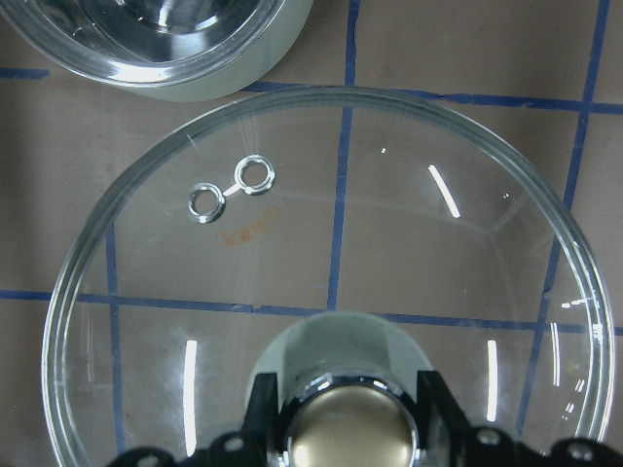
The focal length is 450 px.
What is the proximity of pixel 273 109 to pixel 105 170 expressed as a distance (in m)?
0.334

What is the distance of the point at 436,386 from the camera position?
0.463ft

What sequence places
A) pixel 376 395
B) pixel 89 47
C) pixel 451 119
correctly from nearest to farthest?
pixel 376 395 < pixel 451 119 < pixel 89 47

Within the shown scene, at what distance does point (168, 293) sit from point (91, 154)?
167 millimetres

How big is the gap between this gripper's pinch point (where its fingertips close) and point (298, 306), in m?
0.343

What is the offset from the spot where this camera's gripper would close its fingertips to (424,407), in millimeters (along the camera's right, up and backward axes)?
(23, 4, 17)

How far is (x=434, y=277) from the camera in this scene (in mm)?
490

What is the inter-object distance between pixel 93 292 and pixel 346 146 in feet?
1.012

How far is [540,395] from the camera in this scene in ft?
1.596

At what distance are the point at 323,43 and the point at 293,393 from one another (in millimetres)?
374

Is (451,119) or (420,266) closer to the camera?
(451,119)

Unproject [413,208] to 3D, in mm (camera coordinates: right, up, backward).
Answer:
(99, 23, -467)

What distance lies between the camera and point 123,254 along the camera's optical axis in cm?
47.3

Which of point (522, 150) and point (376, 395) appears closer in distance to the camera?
point (376, 395)

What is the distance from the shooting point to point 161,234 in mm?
467

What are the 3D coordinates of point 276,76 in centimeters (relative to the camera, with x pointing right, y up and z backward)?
(-4.0, 15.3, -44.5)

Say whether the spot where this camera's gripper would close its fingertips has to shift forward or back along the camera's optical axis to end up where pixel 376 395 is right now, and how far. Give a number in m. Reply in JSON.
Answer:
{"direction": "back", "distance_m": 0.020}

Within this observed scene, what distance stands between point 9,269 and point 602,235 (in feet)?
2.131

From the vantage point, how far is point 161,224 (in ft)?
1.513

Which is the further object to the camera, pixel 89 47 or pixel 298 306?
pixel 298 306

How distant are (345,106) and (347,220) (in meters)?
0.273

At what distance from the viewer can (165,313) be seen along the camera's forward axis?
48.8cm

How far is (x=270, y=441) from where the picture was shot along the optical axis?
5.04 inches

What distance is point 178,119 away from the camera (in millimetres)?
459

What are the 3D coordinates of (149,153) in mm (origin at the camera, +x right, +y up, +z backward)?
(-75, 35, -201)

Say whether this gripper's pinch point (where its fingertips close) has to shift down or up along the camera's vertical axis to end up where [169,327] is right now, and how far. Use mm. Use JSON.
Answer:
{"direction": "down", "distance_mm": 44}

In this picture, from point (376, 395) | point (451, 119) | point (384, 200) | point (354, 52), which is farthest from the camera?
point (384, 200)
